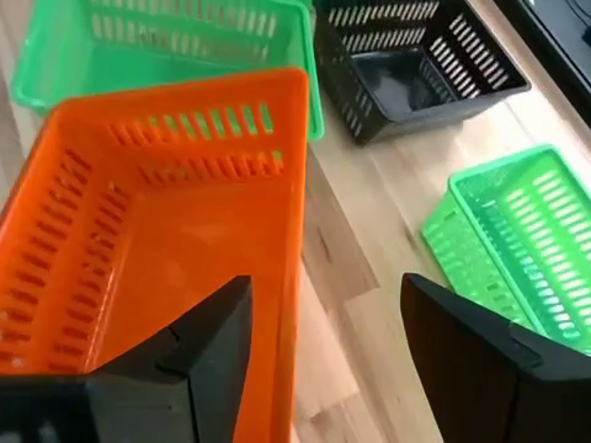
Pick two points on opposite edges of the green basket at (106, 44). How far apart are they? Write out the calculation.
Actual size ≈ 15.4 cm
Edge pixels: (25, 43), (316, 71)
Apparent size = √((316 - 25)² + (71 - 43)²) = 292 px
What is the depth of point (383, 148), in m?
0.31
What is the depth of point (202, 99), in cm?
16.9
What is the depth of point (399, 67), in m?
0.35
